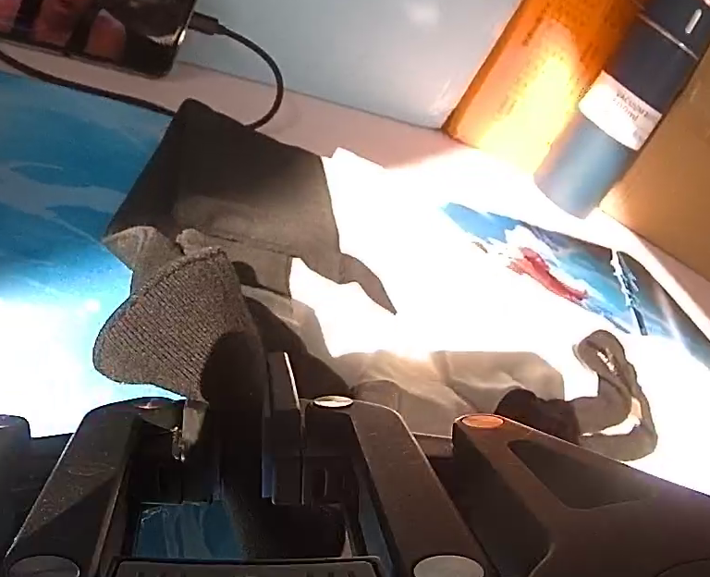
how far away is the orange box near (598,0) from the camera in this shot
Somewhere near 0.520 metres.

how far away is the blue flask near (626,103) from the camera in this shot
Somewhere near 0.521 metres.

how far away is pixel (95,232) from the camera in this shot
Somewhere near 0.221 metres.

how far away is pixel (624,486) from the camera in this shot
Somewhere near 0.082 metres.

